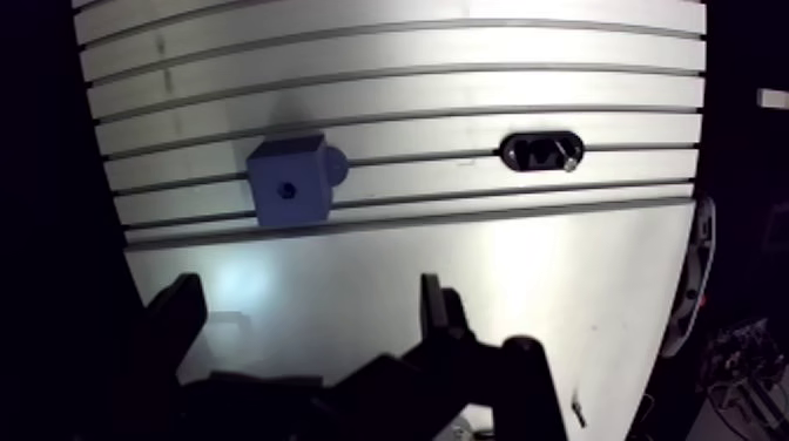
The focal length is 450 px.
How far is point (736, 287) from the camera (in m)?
1.76
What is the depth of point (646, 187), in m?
0.53
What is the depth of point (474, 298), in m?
0.58
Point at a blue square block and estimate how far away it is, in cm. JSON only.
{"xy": [285, 164], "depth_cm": 43.7}
